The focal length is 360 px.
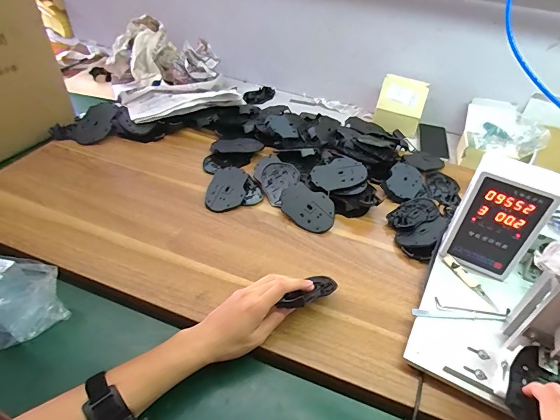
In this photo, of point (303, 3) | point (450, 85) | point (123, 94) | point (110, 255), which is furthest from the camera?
point (303, 3)

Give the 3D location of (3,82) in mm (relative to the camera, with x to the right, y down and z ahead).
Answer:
(-519, -241, 720)

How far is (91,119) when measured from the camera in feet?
2.667

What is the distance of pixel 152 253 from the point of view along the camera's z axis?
0.603 m

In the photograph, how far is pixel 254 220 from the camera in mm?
674

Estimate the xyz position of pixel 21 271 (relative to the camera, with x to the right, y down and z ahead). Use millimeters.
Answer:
(-350, 83, 520)

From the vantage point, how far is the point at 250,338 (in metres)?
0.465

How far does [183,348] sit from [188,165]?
1.397 feet

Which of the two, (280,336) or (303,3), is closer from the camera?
(280,336)

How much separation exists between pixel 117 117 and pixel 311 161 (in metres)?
0.449

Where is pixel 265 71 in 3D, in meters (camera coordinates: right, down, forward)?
(-0.064, -0.626, 1.638)

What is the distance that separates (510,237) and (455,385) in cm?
22.8

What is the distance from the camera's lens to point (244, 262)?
1.969 feet

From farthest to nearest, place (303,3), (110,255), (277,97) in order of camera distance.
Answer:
1. (303,3)
2. (277,97)
3. (110,255)

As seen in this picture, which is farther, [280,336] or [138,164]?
[138,164]

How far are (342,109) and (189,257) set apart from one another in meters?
0.694

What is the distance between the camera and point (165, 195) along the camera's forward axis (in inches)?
27.72

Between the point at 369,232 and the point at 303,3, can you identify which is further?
the point at 303,3

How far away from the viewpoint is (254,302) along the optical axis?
466mm

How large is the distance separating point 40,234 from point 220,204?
0.289 m

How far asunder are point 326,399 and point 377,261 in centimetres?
24.1

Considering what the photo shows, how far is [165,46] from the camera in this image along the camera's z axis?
98.7 centimetres

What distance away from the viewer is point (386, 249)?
0.643 m
